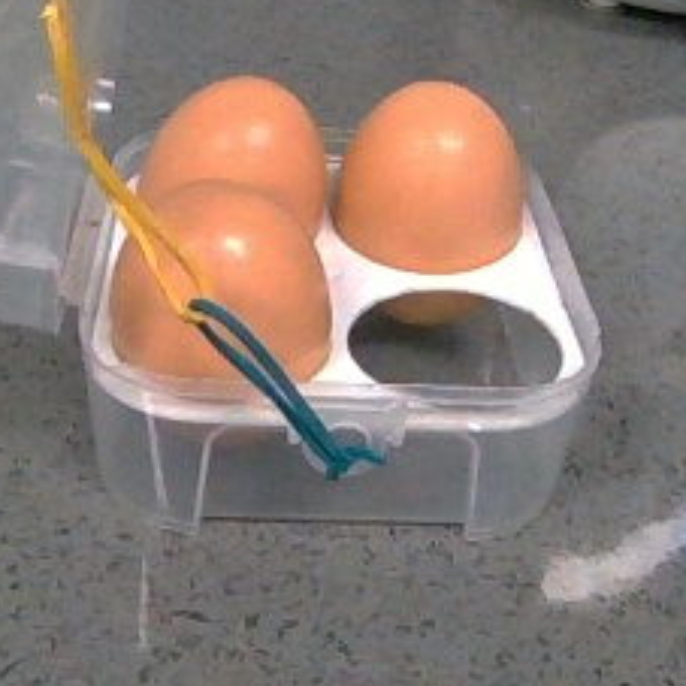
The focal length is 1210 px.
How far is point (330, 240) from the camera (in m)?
0.269
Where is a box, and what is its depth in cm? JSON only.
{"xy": [472, 403], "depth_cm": 21.8}
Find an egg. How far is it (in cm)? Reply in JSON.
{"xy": [246, 131], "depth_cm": 25.6}
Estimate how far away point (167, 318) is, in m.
0.217
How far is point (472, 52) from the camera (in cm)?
44.7
